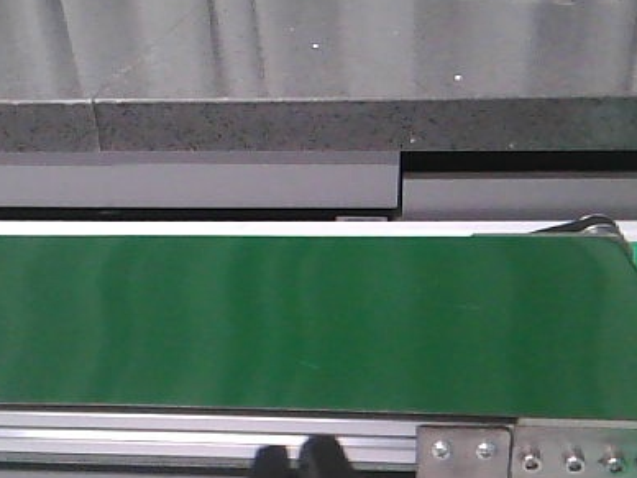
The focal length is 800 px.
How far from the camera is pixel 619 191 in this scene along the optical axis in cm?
57.8

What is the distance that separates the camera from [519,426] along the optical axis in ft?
0.93

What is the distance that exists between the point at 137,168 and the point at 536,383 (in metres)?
0.38

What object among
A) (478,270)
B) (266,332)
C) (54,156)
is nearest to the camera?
(266,332)

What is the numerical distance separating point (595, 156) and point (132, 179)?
0.34 metres

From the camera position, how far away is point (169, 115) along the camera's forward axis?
56.8cm

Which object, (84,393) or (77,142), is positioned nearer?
(84,393)

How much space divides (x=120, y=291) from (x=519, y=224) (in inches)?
12.44

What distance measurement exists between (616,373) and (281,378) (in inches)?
5.05

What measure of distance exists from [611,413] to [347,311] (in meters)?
0.12

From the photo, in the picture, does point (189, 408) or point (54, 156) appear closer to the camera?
point (189, 408)

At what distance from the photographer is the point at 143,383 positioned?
314mm

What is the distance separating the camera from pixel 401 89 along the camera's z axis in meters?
0.57

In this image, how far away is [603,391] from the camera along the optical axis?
0.976 feet

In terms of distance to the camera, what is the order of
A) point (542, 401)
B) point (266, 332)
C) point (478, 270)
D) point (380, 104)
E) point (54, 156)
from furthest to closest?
point (54, 156), point (380, 104), point (478, 270), point (266, 332), point (542, 401)

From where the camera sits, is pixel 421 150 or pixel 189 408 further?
pixel 421 150

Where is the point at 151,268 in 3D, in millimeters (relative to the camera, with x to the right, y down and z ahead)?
(-84, 15, 401)

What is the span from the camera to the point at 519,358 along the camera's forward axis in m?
0.32

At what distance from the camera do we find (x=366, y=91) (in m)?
0.57

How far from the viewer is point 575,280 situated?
37.4cm

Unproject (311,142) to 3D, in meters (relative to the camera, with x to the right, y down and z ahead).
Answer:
(-0.005, -0.068, 0.570)

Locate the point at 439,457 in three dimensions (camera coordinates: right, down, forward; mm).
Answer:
(44, 80, 290)

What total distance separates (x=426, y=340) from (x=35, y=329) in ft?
0.56
